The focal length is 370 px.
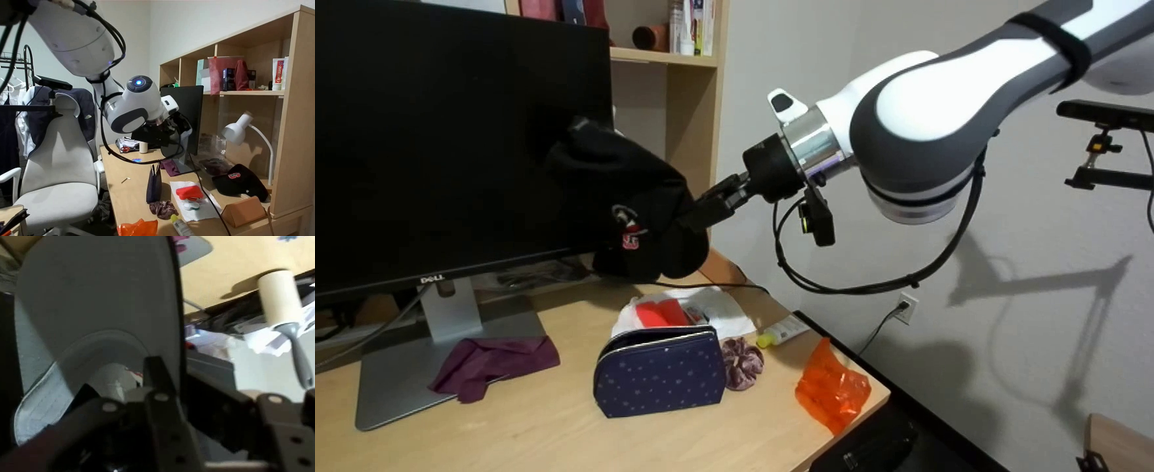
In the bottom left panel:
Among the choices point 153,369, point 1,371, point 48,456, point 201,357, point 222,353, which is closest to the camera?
point 48,456

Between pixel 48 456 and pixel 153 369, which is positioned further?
pixel 153 369

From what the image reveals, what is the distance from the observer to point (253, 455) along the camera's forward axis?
0.325ft

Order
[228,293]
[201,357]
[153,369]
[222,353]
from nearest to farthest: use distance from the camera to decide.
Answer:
[153,369]
[201,357]
[228,293]
[222,353]

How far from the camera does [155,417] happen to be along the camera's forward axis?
0.109 m

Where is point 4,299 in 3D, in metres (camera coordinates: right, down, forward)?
(-0.138, -0.049, 0.318)

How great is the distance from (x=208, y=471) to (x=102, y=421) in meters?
0.036

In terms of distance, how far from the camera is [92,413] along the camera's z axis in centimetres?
11.6

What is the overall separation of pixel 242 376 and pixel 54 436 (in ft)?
3.507

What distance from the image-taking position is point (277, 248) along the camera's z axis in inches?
26.35

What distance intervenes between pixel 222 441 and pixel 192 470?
5.2cm

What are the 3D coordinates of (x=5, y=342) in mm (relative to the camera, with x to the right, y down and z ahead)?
(-134, -10, 311)

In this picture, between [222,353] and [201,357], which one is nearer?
[201,357]

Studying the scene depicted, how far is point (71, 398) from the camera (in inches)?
8.08

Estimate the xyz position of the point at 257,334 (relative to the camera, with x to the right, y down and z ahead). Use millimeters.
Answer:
(219, -44, 870)

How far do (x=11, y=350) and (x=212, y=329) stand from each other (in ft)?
2.236

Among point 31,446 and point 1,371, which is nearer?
point 31,446

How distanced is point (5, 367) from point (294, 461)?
0.877ft

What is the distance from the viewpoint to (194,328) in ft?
3.077

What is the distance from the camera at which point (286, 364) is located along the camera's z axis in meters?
1.238

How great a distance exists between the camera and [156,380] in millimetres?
145

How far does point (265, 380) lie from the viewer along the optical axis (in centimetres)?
124.9

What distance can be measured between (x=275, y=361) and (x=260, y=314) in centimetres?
44.1
